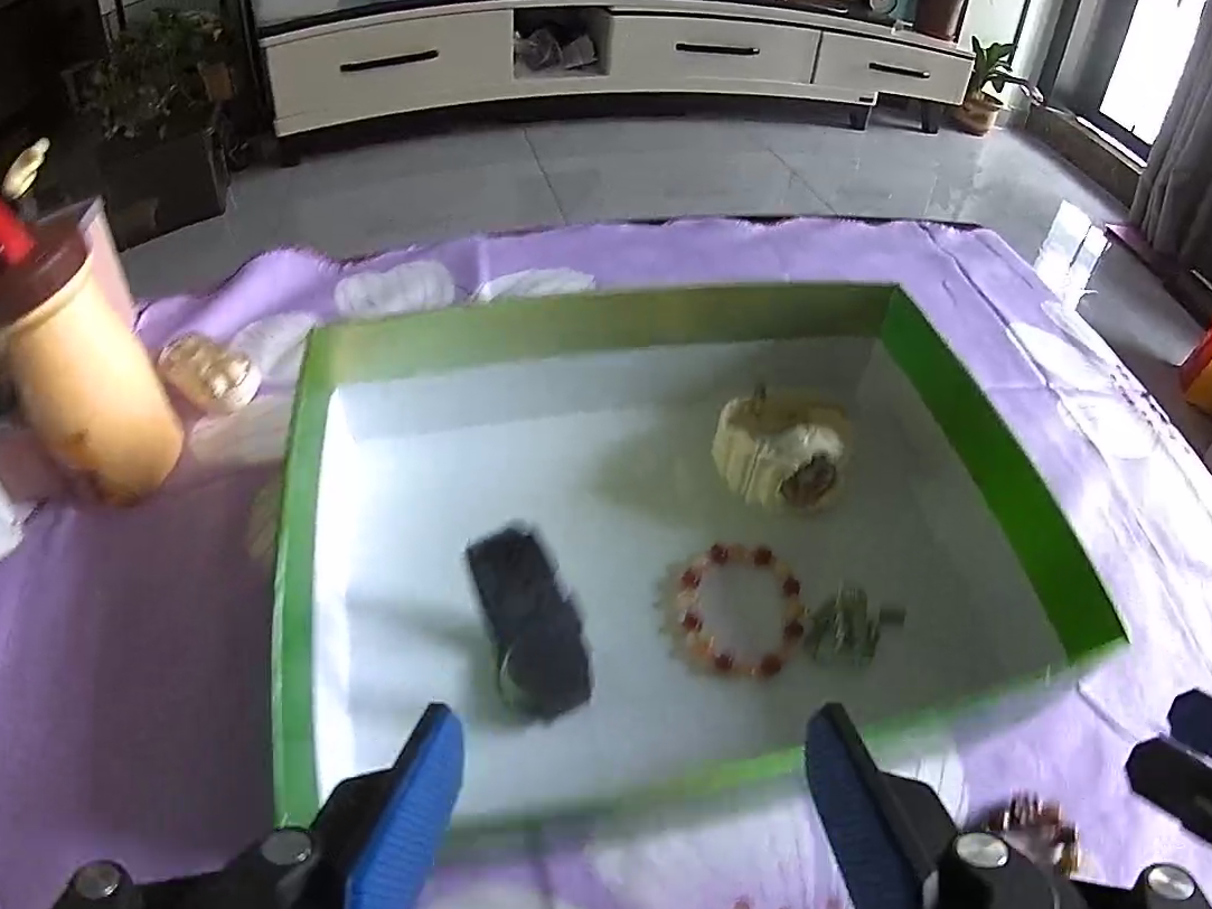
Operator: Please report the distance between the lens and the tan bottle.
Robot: It's roughly 23.1 centimetres from the lens.
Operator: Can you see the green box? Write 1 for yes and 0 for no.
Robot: 1
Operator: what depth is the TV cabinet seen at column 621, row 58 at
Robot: The camera is 144.4 centimetres from the TV cabinet seen at column 621, row 58.
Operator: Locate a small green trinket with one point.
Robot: column 847, row 624
